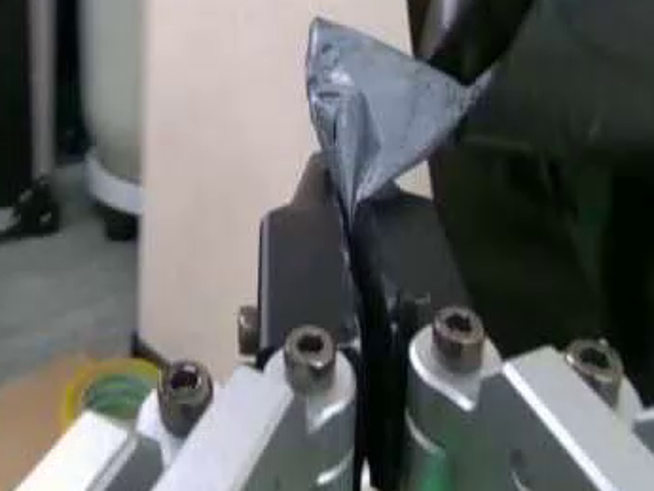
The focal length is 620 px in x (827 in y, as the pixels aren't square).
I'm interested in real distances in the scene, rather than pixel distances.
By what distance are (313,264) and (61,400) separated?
2.270ft

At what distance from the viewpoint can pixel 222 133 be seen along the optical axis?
27.10 inches

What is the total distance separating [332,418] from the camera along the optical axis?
8.9cm

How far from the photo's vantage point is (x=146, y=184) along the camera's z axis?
791mm

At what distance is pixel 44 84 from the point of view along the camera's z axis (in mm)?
1116

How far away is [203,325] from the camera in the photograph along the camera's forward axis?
2.477 ft

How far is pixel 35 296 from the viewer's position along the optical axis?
1.001 metres

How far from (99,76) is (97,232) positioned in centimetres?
25.2

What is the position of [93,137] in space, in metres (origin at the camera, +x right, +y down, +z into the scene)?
(-0.465, -0.161, 1.177)

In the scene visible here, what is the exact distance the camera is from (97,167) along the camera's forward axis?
118.5 centimetres

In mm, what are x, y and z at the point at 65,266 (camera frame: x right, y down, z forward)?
(-486, 28, 1104)

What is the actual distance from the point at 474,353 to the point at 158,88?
0.722 meters

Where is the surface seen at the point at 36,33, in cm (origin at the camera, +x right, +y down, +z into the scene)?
(-53.4, -29.1, 106.5)

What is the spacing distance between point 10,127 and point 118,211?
9.35 inches

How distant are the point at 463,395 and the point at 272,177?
0.569m

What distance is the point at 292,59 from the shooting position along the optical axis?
2.010ft

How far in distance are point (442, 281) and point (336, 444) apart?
29 mm

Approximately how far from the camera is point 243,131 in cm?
66.6
